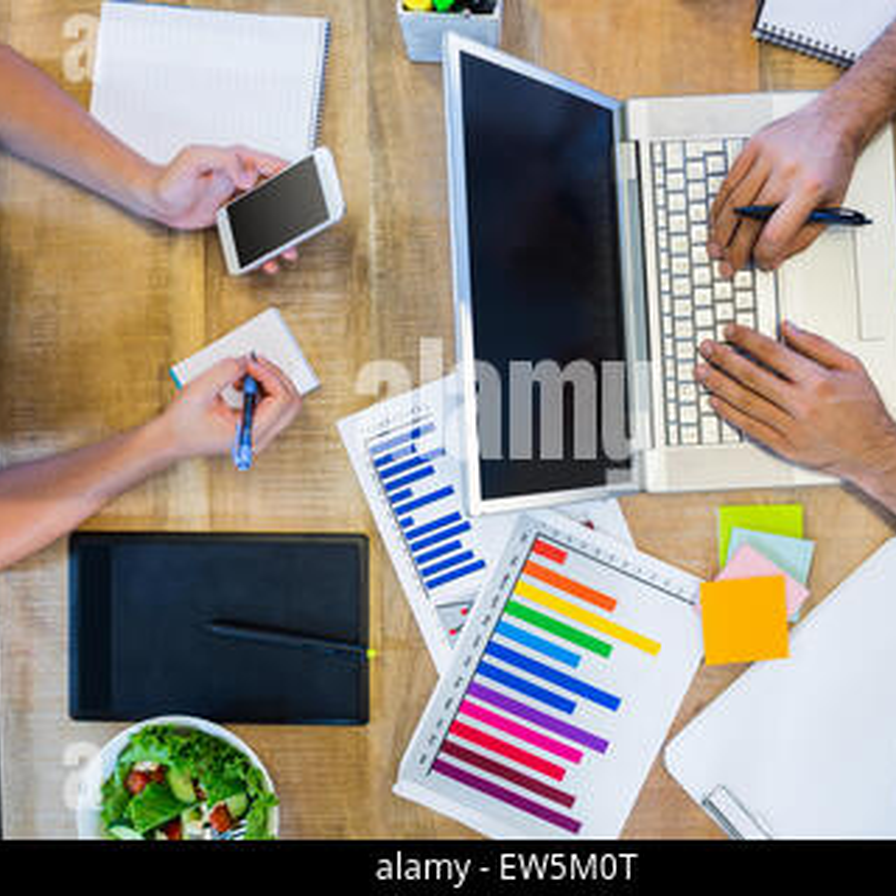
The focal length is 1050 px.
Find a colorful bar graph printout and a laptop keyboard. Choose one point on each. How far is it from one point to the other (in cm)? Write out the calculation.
Colorful bar graph printout: pixel (544, 690), depth ≈ 99.9 cm
Laptop keyboard: pixel (698, 284), depth ≈ 98.3 cm
Offset across the image ≈ 41.0 cm
Depth offset = 99.9 - 98.3 = 1.6 cm
Total distance = √(offset across the image² + depth offset²) = √(41.0² + 1.6²) = 41.0 cm
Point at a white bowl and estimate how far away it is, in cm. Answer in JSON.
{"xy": [121, 743], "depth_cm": 93.9}
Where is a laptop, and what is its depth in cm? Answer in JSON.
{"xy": [628, 287], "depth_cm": 94.5}
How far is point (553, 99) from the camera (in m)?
0.90
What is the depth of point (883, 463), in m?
0.97
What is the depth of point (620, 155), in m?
0.97
